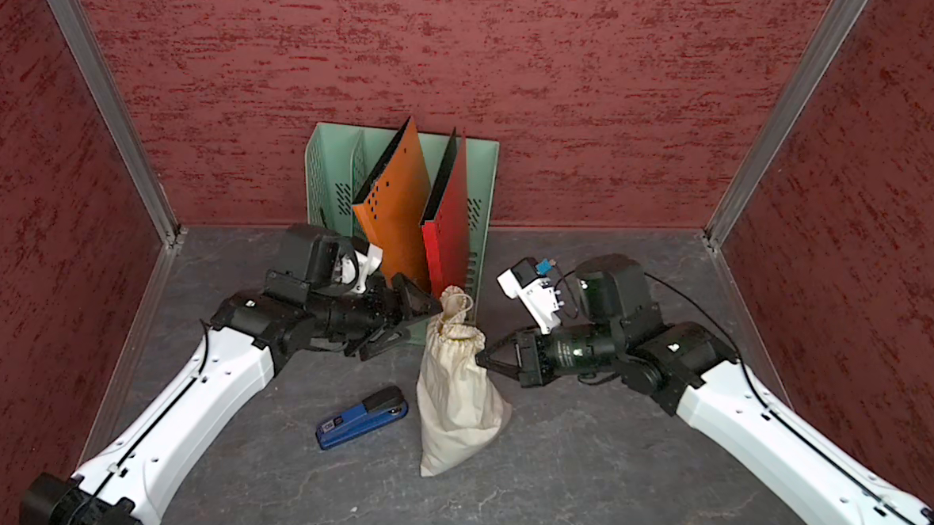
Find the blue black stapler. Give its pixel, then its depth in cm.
(386, 405), 94.0 cm
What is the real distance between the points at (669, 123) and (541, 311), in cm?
60.5
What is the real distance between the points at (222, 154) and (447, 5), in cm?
52.0
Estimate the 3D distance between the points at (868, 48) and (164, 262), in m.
1.316
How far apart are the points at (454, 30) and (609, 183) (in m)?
0.468
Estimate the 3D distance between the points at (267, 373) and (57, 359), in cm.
54.0
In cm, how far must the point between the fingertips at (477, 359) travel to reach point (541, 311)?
11.0
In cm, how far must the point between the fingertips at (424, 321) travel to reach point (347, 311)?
13.5
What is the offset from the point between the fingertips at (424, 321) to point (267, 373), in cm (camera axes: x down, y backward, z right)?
3.6, 21.2, -15.2
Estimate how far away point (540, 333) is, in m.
0.658
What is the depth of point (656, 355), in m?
0.541
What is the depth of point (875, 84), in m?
0.849
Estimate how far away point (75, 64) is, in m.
0.940
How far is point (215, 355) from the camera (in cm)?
52.0
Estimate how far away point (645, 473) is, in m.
0.909
